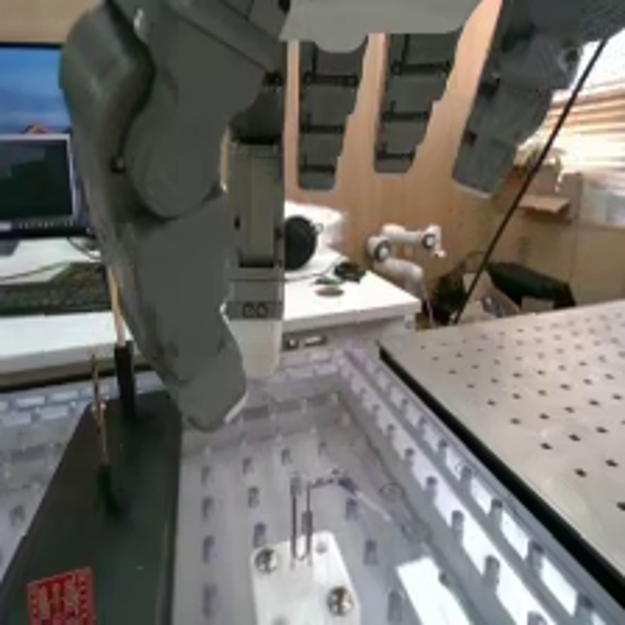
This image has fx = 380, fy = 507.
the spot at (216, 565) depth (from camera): 171 millimetres
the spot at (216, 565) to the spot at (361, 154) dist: 2505 millimetres
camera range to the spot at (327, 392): 305 millimetres
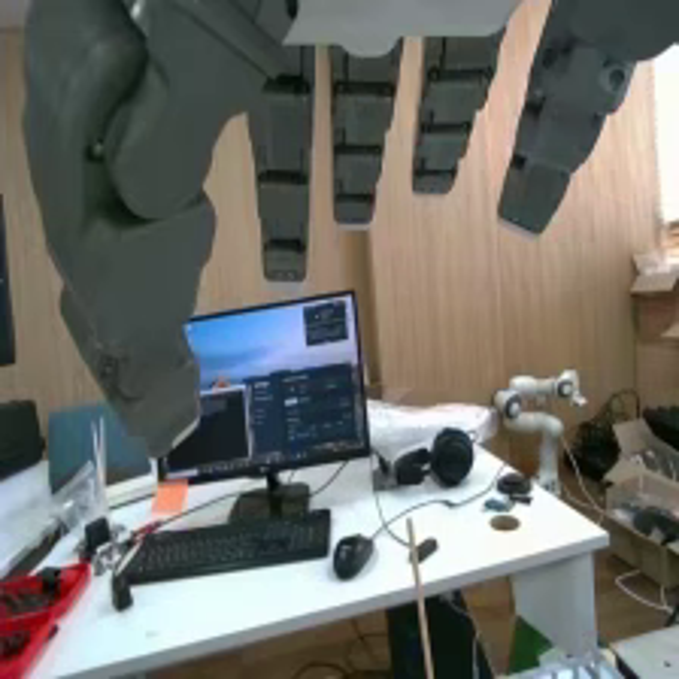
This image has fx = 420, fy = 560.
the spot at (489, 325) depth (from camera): 2612 millimetres
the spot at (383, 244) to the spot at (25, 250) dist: 2162 millimetres
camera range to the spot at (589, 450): 2723 millimetres
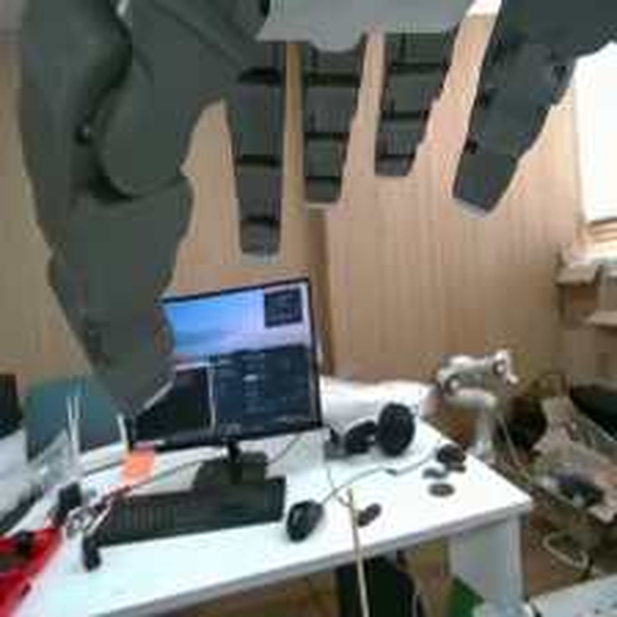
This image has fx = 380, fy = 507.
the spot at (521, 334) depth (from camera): 2849 millimetres
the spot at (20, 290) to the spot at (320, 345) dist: 2013 millimetres
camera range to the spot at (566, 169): 2912 millimetres
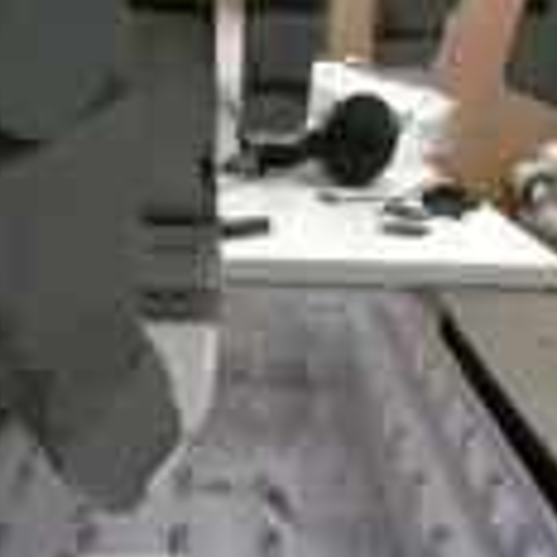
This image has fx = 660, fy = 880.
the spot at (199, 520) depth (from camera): 185 millimetres
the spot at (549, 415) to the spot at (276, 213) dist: 542 millimetres
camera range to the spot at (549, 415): 248 millimetres
